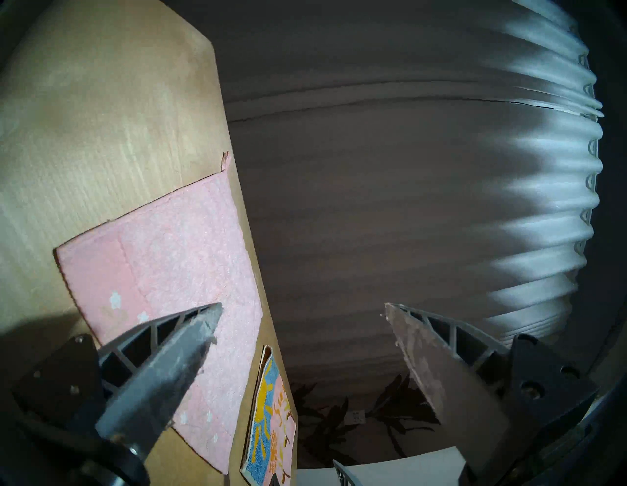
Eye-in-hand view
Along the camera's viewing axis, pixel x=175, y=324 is 3.3 inches out.
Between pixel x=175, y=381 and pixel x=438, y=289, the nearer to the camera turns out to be pixel x=175, y=381.
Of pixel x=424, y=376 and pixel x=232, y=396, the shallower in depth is pixel x=424, y=376.
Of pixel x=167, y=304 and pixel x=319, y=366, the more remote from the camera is pixel x=319, y=366.
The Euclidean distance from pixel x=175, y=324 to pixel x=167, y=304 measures 6.5 inches.
